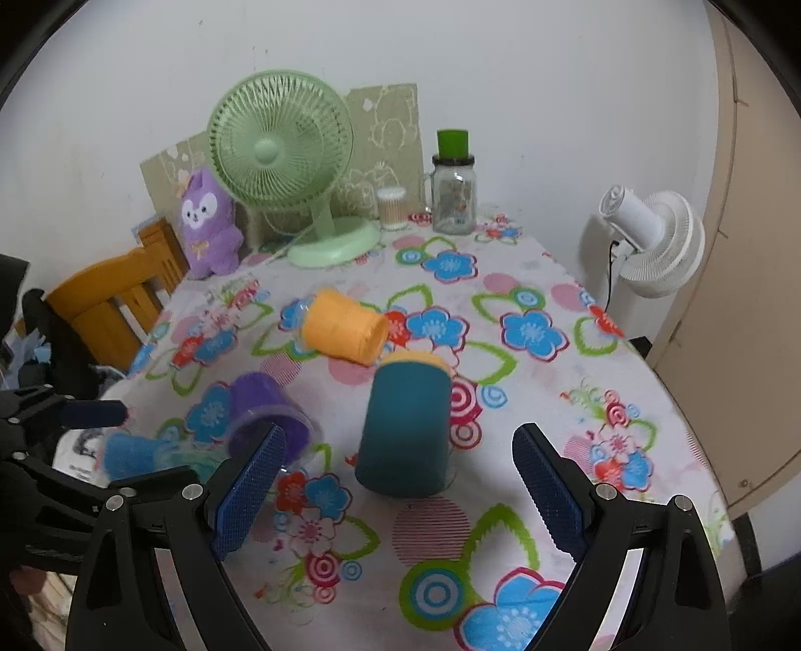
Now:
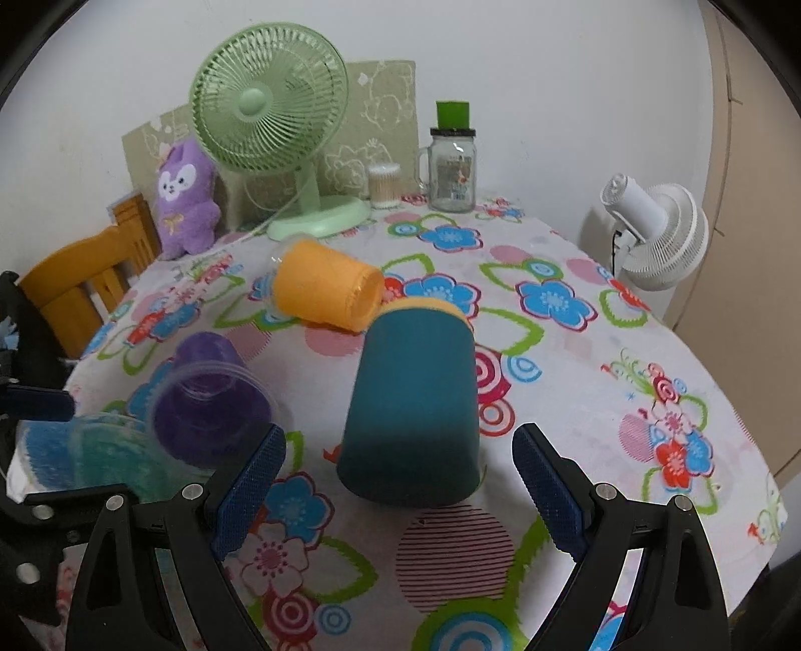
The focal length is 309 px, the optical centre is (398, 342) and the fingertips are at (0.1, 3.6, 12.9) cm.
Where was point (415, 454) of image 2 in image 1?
[401, 466]
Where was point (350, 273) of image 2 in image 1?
[362, 322]
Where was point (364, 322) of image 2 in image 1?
[374, 356]
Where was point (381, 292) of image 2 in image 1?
[387, 328]
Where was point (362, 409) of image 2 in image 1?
[372, 433]
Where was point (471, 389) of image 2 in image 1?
[443, 421]
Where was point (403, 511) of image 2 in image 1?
[398, 500]
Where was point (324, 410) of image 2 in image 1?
[345, 427]
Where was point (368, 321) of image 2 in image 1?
[377, 355]
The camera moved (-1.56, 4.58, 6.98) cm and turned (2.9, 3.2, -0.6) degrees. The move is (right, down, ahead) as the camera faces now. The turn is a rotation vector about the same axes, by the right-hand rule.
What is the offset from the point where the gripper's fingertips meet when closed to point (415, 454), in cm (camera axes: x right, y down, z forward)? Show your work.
In image 1: (401, 466)
Lens distortion: small
With the camera's turn undone = (401, 466) rotated by (-2.9, -3.2, 0.6) degrees = (382, 485)
Disparity in x = 382 - 415 = -33 px
Pixels from centre = 382 - 398 = -16 px
Depth = (focal length * move right - pixels from centre * move ahead) / disparity = (309 * (-1.56) - (-16) * 6.98) / (-33) = (-482.04 - (-111.68)) / (-33) = -370.36 / (-33) = 11.2 cm
Right of the camera: about 0.6 cm
Down from the camera: about 4.3 cm
From the fingertips = (right, down, depth) - fingertips = (0.6, 4.3, 11.2) - (0.1, 3.6, 12.9) = (0.5, 0.7, -1.7) cm
Between the fingers? yes
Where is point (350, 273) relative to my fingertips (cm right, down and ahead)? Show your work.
In image 1: (362, 322)
Lens distortion: small
With the camera's turn undone = (362, 322) rotated by (-2.9, -3.2, 0.6) degrees = (345, 337)
Disparity in y = 337 - 273 = 64 px
Pixels from centre = 337 - 342 = -5 px
Depth = (focal length * move down - pixels from centre * move ahead) / disparity = (309 * 4.58 - (-5) * 6.98) / 64 = (1415.22 - (-34.9)) / 64 = 1450.12 / 64 = 22.7 cm
Right of the camera: about -3.6 cm
Down from the camera: about -5.2 cm
From the fingertips = (right, down, depth) - fingertips = (-3.6, -5.2, 22.7) - (0.1, 3.6, 12.9) = (-3.7, -8.8, 9.8) cm
Between the fingers? no
